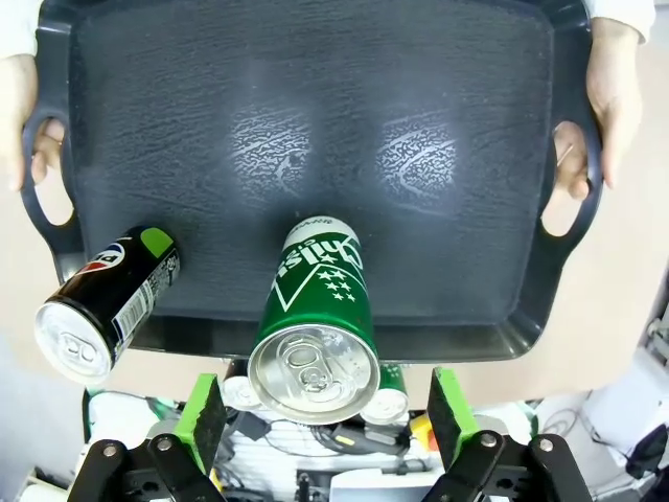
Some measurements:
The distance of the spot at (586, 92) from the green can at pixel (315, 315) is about 0.233 m.
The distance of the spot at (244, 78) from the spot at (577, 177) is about 0.242 m.
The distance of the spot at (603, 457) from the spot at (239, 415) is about 2.948 m.
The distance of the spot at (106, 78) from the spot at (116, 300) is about 0.166 m.
